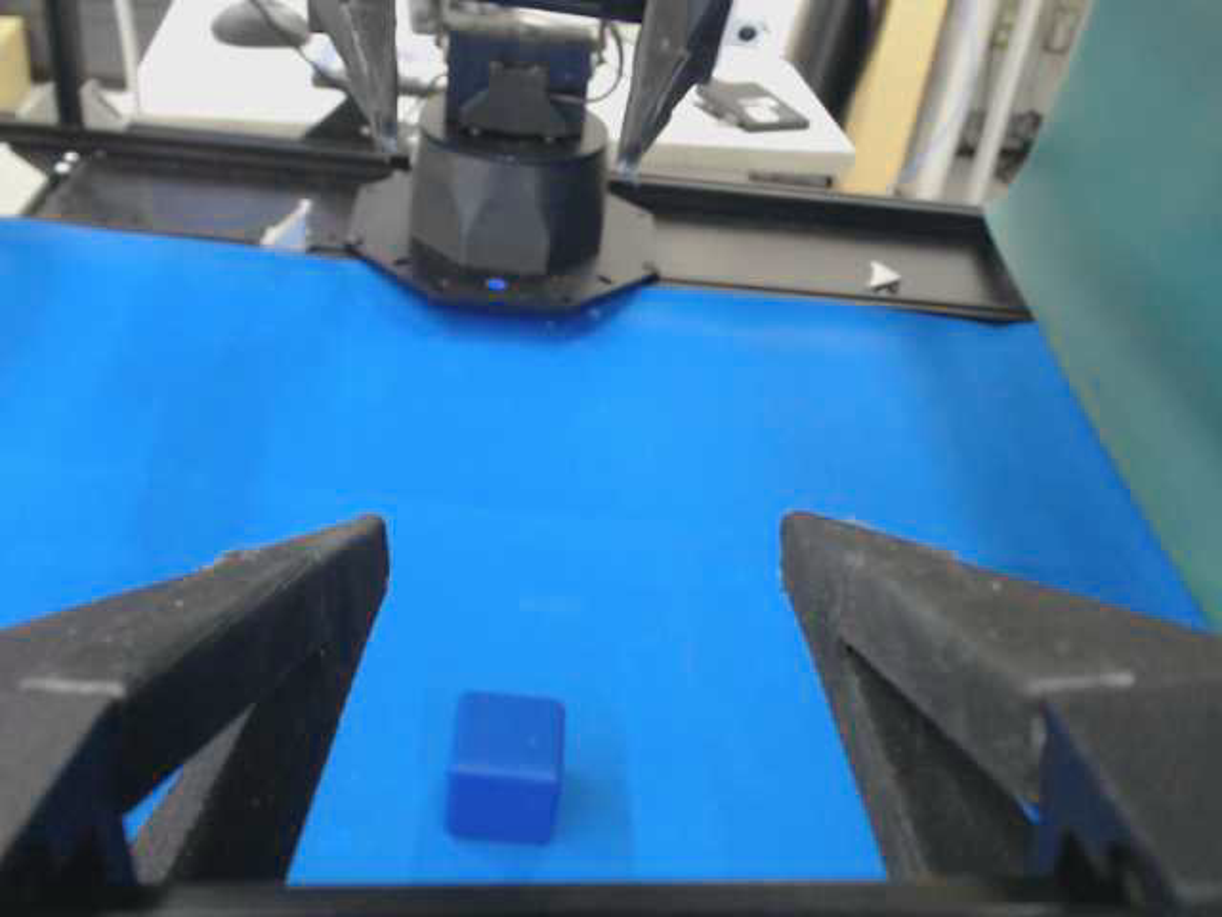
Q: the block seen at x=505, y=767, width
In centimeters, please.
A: roughly 3.9 centimeters
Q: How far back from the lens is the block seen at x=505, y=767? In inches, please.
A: roughly 16.9 inches
